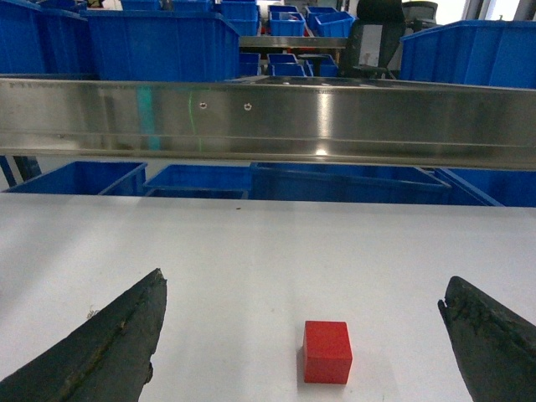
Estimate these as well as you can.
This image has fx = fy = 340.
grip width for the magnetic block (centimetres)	3.8
